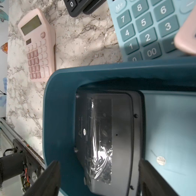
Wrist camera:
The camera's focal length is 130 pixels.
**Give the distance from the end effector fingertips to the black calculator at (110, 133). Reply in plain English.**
50 millimetres in a straight line.

